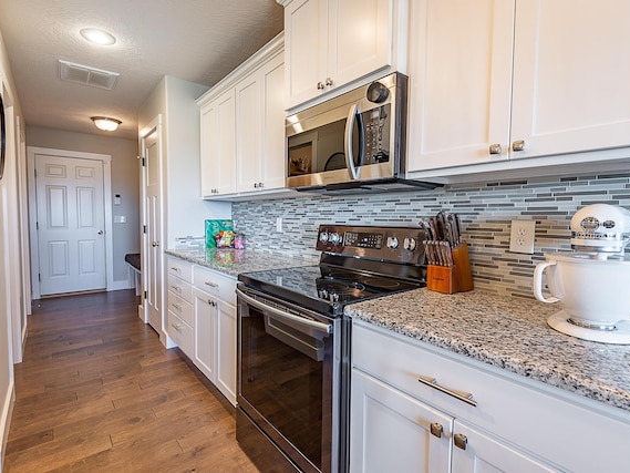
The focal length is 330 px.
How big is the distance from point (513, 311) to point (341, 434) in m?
0.69

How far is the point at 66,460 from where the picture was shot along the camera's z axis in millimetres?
1566

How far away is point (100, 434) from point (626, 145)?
247 centimetres

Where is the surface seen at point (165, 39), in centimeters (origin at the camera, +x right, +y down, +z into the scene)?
(-103, -136, 227)

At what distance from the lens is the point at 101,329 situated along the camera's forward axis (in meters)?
3.33

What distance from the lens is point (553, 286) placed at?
895 mm

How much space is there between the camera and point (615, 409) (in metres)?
0.60

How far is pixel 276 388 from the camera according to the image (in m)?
1.42

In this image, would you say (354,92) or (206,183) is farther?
(206,183)

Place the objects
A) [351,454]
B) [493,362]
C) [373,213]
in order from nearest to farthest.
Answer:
1. [493,362]
2. [351,454]
3. [373,213]

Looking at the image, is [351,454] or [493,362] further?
[351,454]

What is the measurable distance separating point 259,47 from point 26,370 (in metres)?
2.97

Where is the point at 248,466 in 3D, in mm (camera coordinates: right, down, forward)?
(-313, 1082, 1558)

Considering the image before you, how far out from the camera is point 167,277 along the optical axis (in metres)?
2.91

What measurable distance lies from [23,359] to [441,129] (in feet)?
11.2

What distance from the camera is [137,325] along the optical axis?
138 inches

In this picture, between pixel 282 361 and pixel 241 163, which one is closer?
pixel 282 361

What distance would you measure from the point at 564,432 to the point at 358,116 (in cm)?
116

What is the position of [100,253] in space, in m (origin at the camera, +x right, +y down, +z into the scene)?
(-3.30, 0.25, 5.04)

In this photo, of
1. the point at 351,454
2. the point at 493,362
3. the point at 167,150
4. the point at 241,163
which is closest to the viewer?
the point at 493,362

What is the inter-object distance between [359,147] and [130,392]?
214cm

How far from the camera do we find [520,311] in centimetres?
107

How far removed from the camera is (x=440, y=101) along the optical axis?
1160 mm
